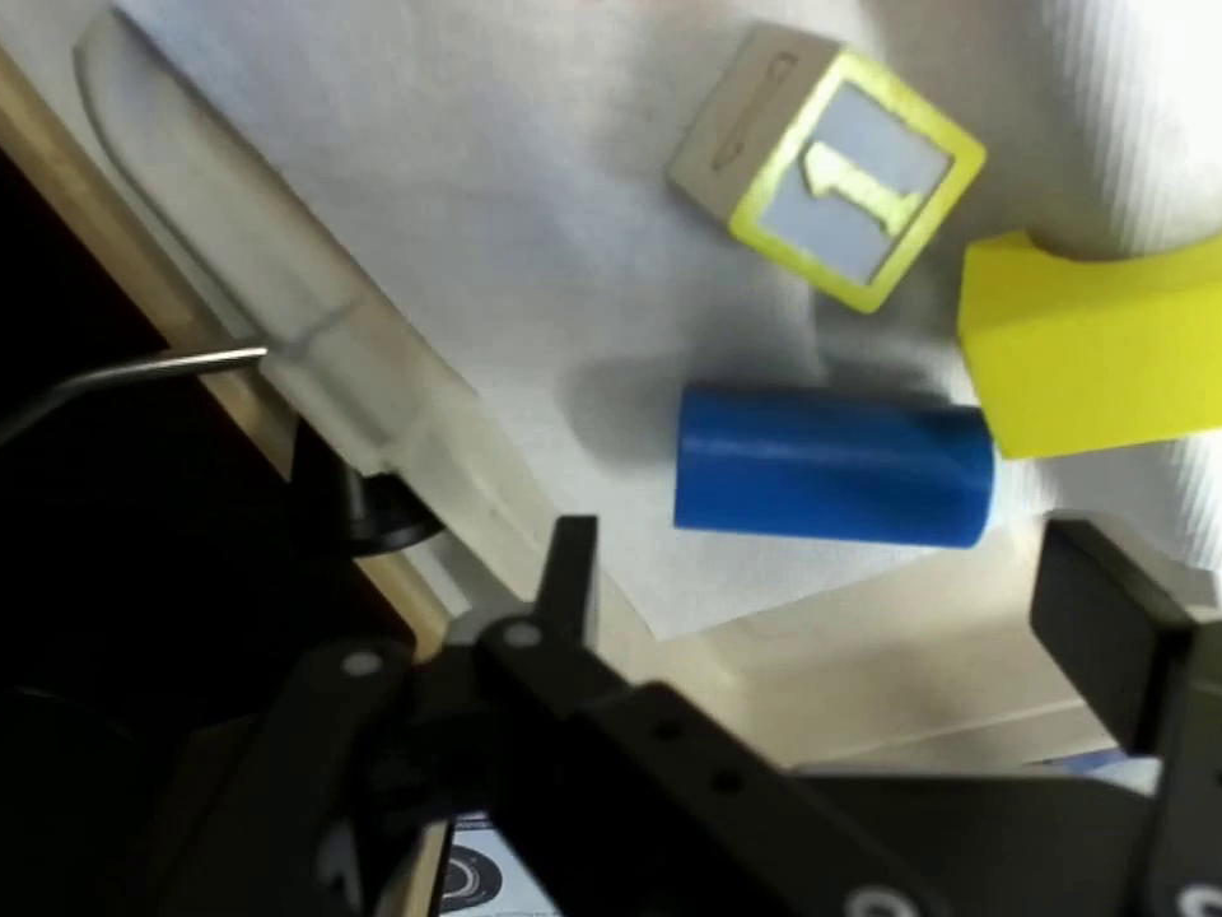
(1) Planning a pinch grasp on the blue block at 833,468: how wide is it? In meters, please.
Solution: 0.030 meters
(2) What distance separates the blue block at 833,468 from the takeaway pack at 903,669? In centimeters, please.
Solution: 9.3 centimeters
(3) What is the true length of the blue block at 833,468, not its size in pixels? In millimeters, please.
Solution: 62 millimeters
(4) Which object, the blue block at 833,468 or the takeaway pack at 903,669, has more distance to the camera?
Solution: the takeaway pack
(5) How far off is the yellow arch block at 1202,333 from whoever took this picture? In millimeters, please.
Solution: 140 millimeters
